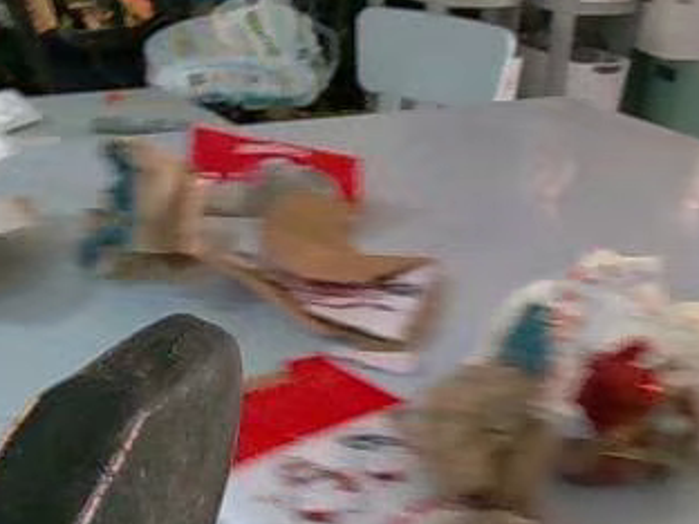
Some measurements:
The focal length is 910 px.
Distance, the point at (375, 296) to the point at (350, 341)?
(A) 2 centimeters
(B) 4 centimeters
(B) 4 centimeters
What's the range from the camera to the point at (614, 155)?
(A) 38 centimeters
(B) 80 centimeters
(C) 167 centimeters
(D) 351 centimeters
(B) 80 centimeters
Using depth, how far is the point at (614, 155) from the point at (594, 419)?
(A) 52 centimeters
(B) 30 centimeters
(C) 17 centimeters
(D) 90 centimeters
(A) 52 centimeters
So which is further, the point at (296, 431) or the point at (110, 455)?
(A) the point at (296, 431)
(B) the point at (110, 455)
(A) the point at (296, 431)
